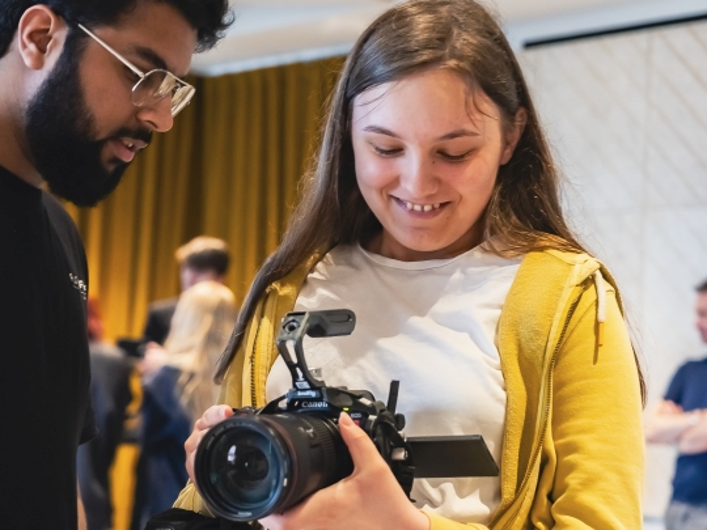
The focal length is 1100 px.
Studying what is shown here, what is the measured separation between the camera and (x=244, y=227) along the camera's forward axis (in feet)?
20.4

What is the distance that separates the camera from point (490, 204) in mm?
1273

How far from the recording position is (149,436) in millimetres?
4265

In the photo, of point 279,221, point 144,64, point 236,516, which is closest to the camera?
point 236,516

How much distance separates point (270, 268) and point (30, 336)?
1.11 feet

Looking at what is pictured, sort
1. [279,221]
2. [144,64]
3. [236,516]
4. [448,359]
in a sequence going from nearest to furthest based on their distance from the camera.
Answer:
[236,516], [448,359], [144,64], [279,221]

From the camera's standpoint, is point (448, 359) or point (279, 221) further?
point (279, 221)

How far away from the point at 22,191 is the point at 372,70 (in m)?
0.51

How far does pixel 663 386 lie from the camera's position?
469cm

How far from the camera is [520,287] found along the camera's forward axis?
1.18 metres

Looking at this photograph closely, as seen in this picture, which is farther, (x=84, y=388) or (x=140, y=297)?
(x=140, y=297)

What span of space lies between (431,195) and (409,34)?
18 centimetres

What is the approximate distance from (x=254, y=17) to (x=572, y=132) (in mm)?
1721

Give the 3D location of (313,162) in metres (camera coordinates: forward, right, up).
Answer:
(1.42, -0.05, 0.13)

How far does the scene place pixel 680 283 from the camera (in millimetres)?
4658

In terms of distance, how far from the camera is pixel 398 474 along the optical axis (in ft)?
3.52

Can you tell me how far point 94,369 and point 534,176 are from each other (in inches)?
135

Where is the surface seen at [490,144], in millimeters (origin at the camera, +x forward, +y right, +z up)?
(1227, 152, 134)

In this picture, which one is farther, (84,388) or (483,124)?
(84,388)

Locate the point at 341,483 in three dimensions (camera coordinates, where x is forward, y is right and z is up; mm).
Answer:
(1020, -12, -203)

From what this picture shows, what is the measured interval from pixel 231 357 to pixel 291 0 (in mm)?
4178

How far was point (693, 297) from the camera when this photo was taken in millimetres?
4609

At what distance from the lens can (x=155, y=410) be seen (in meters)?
4.26
